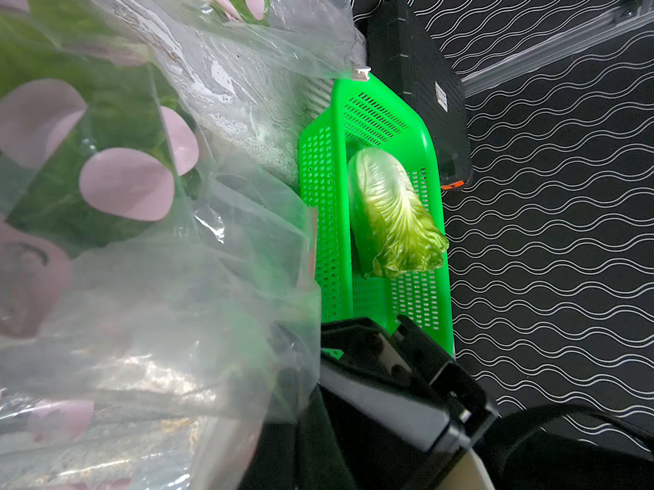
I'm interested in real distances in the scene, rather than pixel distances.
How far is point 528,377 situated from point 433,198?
19.10 inches

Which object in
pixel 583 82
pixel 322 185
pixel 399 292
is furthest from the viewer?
pixel 583 82

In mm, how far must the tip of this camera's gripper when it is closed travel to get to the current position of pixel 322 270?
215

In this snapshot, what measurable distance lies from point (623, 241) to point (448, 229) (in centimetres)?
31.8

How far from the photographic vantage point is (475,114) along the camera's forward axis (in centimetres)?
77.7

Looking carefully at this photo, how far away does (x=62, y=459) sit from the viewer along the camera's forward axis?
15.2 cm

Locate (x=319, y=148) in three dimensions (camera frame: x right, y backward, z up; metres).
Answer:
(-0.011, -0.316, 0.106)

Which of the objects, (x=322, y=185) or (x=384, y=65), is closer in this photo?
(x=322, y=185)

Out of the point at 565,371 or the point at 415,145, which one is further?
the point at 565,371

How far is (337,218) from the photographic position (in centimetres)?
28.9

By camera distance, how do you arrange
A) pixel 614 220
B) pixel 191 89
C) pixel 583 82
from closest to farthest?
pixel 191 89 < pixel 614 220 < pixel 583 82

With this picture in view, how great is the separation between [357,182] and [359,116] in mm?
85

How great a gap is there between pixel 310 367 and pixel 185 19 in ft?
1.037

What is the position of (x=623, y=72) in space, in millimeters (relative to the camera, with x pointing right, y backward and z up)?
(588, -598, 324)

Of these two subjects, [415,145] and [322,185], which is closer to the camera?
[322,185]

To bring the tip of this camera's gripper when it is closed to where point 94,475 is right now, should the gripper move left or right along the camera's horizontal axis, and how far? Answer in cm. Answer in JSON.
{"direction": "left", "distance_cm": 13.8}

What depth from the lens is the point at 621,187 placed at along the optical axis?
0.593 metres

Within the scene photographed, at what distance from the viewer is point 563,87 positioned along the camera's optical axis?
0.658 metres

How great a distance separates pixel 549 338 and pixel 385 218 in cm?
53.3

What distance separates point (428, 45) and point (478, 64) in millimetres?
224

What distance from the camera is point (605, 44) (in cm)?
61.7

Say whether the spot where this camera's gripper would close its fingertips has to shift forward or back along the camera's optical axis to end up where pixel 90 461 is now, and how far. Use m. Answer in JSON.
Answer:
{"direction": "forward", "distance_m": 0.068}

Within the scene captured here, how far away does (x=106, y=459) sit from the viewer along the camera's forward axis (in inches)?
6.83

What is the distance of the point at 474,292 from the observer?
751 mm

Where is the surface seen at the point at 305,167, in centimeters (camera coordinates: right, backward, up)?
(-2.9, -33.8, 9.2)

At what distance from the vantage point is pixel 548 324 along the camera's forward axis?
653 mm

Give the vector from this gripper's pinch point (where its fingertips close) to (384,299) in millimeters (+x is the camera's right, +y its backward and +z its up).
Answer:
(106, -400, -42)
